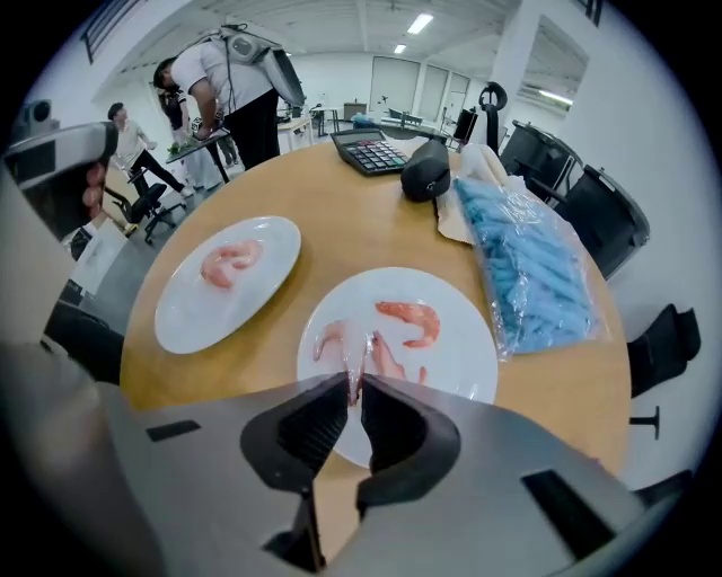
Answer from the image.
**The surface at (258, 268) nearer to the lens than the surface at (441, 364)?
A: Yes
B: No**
B

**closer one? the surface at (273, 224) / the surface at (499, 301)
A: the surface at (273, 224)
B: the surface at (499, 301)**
B

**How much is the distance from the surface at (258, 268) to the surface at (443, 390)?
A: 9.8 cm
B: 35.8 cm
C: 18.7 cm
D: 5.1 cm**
C

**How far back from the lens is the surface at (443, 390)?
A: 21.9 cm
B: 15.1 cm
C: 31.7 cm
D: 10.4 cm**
D

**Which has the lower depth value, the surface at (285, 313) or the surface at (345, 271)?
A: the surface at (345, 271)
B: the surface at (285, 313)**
B

